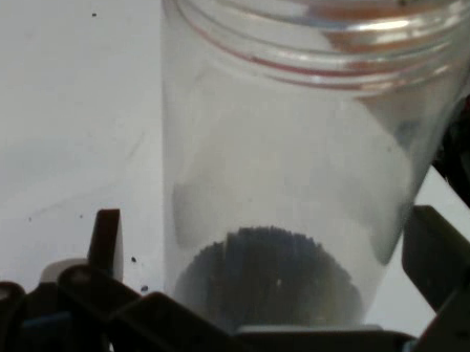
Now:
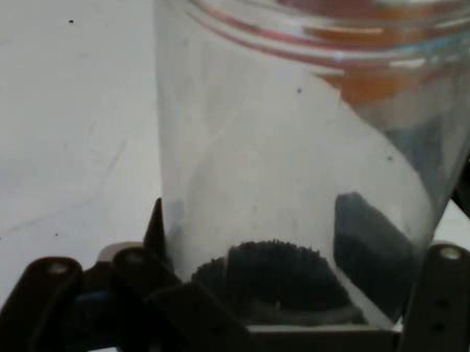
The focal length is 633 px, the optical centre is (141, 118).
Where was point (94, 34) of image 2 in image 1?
[116, 27]
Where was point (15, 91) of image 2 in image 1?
[42, 82]
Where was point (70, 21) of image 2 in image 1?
[93, 15]
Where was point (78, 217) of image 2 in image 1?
[101, 200]
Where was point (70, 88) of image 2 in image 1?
[94, 79]
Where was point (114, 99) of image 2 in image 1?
[135, 89]
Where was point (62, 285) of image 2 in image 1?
moved
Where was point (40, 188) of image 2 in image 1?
[66, 173]
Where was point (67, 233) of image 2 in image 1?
[92, 214]
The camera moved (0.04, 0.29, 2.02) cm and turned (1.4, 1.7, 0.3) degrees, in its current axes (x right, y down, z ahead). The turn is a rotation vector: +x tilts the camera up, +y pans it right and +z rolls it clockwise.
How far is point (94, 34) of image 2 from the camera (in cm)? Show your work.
Same point in image 1: (116, 27)
Lens distortion: small
Corrected for the turn = (116, 27) rotated by (-1.4, -1.7, -0.3) degrees = (97, 43)
Parallax in y = 43 − 34 = 9 px, too small to triangulate
Depth ≈ 38.5 cm
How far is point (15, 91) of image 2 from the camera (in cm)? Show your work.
Same point in image 1: (42, 82)
Lens distortion: small
Corrected for the turn = (42, 82) rotated by (-1.4, -1.7, -0.3) degrees = (23, 98)
Parallax in x = 23 − 15 = 8 px, too small to triangulate
Depth ≈ 34.5 cm
